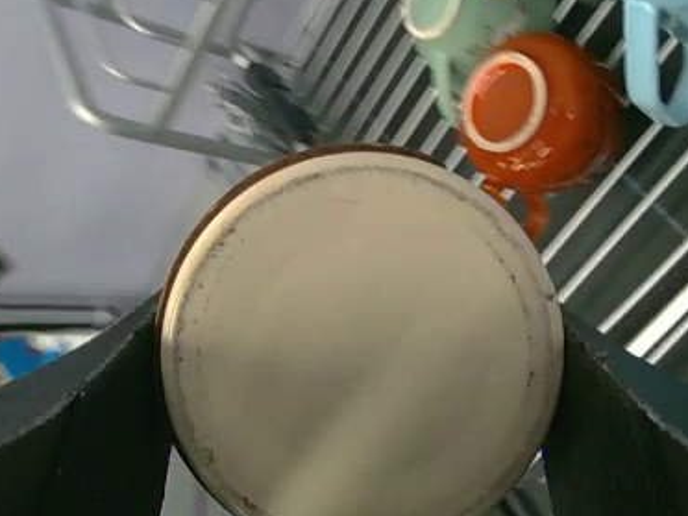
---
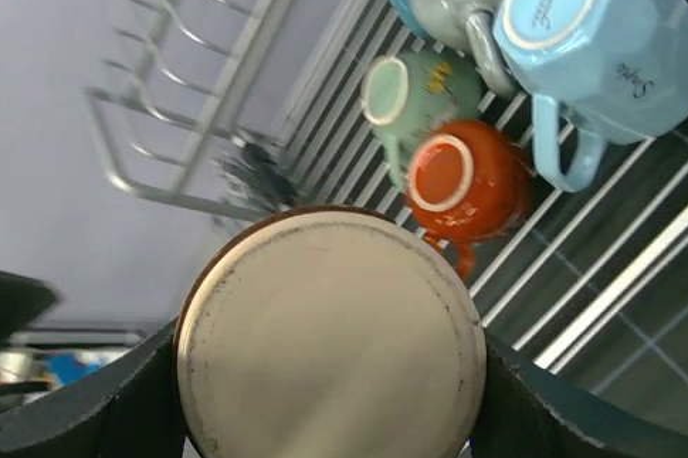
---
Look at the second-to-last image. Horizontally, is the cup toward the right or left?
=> Right.
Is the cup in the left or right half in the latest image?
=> Right.
